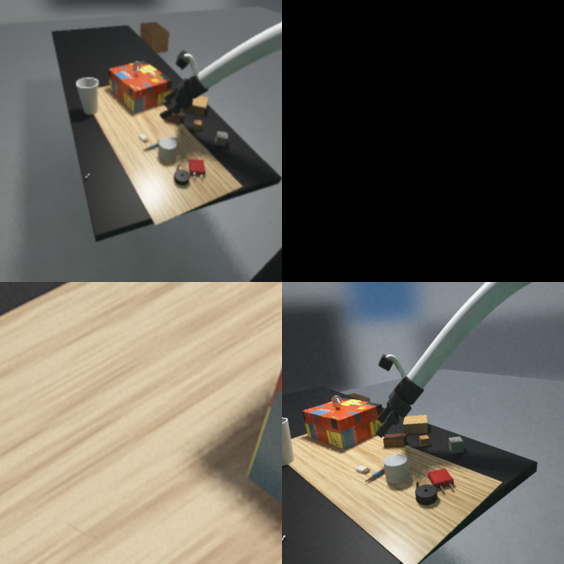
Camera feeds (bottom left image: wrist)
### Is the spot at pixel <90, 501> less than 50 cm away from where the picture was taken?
Yes

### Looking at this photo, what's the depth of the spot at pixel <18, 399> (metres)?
0.275 m

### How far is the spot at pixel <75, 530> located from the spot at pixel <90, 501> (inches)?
0.5 in

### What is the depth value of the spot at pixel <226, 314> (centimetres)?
30.9 cm

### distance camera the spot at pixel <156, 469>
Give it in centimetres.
25.6 cm

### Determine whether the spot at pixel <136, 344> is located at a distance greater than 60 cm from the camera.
No

